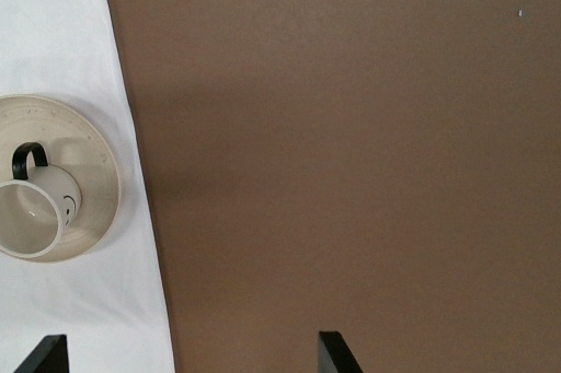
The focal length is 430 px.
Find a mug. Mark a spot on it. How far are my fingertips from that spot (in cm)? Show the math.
Where the fingertips would meet: at (193, 340), depth ≈ 16.4 cm
Mug: at (25, 212), depth ≈ 57.8 cm
Forward = object depth − fingertip depth = 57.8 − 16.4 = 41.4 cm
Right of the fingertips ≈ -25.8 cm
Down from the fingertips ≈ -2.4 cm
Distance = √(forward² + right² + down²) = √(41.4² + (-25.8)² + (-2.4)²) = 48.8 cm
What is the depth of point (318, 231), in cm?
58.4
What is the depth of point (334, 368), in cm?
12.5
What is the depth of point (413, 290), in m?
0.609
